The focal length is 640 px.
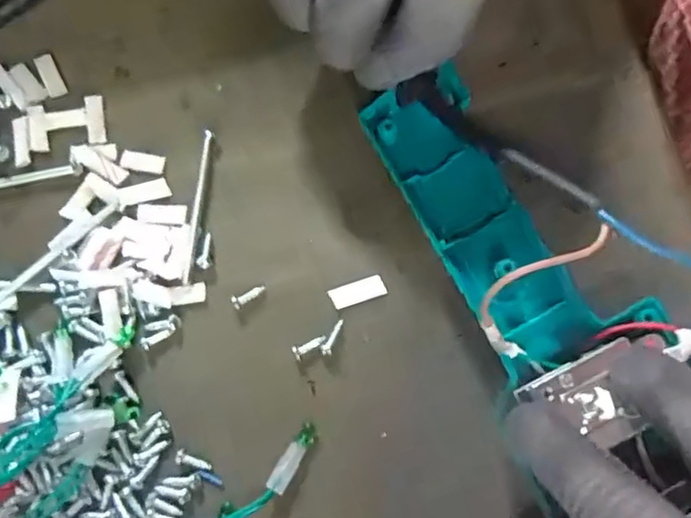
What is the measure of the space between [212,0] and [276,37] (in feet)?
0.109

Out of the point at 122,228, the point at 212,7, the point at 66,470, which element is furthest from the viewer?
the point at 212,7

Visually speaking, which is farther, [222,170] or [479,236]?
[222,170]

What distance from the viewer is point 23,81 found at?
0.265 meters

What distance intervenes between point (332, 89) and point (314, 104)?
1.0 cm

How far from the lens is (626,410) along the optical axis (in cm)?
19.1

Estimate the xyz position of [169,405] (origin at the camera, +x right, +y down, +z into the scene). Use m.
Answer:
(-0.064, 0.054, 0.232)

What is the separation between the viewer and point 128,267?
242 millimetres

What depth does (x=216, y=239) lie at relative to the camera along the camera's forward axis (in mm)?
246

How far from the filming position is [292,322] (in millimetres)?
238

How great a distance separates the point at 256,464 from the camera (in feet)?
0.744

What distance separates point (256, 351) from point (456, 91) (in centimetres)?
12.4

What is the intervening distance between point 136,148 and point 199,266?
0.187ft

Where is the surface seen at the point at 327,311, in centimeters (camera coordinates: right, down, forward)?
(-0.7, 2.0, 23.8)

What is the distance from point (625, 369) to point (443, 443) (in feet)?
0.232

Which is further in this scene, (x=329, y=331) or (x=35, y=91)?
(x=35, y=91)

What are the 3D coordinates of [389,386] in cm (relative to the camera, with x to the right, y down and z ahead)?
(1.6, 4.7, 23.2)

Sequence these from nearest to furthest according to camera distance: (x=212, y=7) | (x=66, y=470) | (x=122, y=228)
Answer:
(x=66, y=470) < (x=122, y=228) < (x=212, y=7)

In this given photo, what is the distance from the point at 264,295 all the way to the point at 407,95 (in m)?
0.094

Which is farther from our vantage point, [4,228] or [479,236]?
[4,228]

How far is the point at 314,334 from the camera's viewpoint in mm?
236

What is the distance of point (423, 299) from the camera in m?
0.237

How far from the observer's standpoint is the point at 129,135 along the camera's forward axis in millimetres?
261
